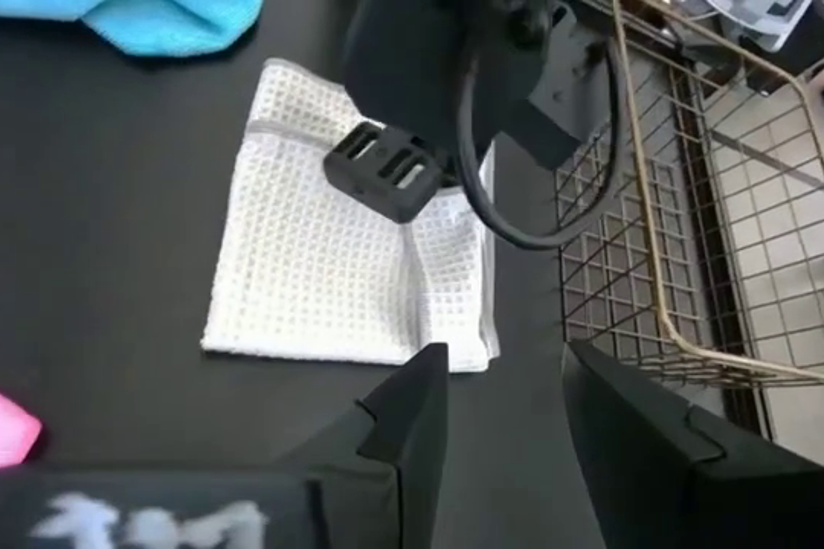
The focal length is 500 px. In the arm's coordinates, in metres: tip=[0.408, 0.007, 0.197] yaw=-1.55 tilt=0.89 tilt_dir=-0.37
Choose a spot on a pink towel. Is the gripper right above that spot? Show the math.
Pink towel: pixel (2, 427)
Spot straight below the gripper: (321, 451)
Error right in the image ≈ -0.140 m
Error up in the image ≈ 0.001 m
Image right, in the arm's axes = (cos(yaw), sin(yaw)) = (cos(-1.55), sin(-1.55)) = (0.021, -1.000)
Image up, in the arm's axes = (-sin(yaw), cos(yaw)) = (1.000, 0.021)
Move = error right · image right + error up · image up = -0.140 · (0.021, -1.000) + 0.001 · (1.000, 0.021) = (-0.002, 0.140) m
New position = tip + move = (0.408, 0.007) + (-0.002, 0.140) = (0.406, 0.147) m
Length of the move = √((-0.002)² + 0.140²) = 0.140 m
Lined up (within 0.02 m)? 0.140 ≥ 0.02, so no
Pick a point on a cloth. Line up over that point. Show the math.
Cloth: pixel (348, 287)
Spot straight below the gripper: (321, 451)
Error right in the image ≈ 0.003 m
Error up in the image ≈ 0.097 m
Image right, in the arm's axes = (cos(yaw), sin(yaw)) = (cos(-1.55), sin(-1.55)) = (0.021, -1.000)
Image up, in the arm's axes = (-sin(yaw), cos(yaw)) = (1.000, 0.021)
Move = error right · image right + error up · image up = 0.003 · (0.021, -1.000) + 0.097 · (1.000, 0.021) = (0.097, -0.001) m
New position = tip + move = (0.408, 0.007) + (0.097, -0.001) = (0.505, 0.006) m
Length of the move = √(0.097² + (-0.001)²) = 0.097 m
Lined up before the move (within 0.02 m)? 0.097 ≥ 0.02, so no
